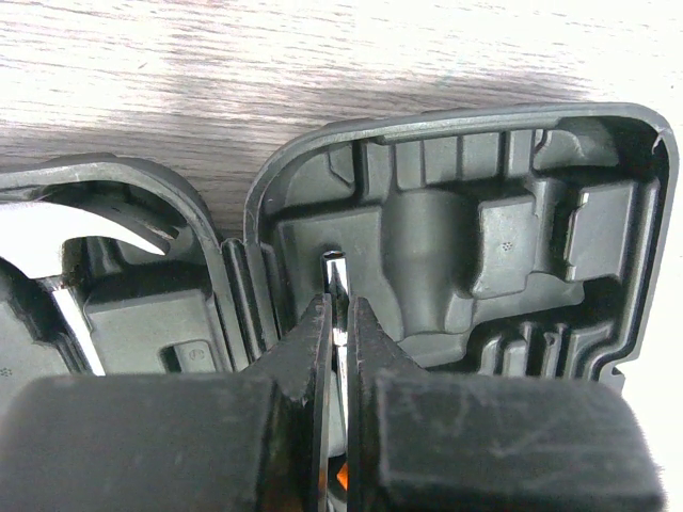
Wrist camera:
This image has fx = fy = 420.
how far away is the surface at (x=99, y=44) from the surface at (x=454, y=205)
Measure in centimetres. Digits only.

12.1

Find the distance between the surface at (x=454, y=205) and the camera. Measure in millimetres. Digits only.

145

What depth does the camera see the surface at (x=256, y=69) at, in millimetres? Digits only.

131

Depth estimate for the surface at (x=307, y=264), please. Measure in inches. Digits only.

5.5

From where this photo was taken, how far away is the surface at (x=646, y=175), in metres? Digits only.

0.141

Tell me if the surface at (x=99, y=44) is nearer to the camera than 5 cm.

No.

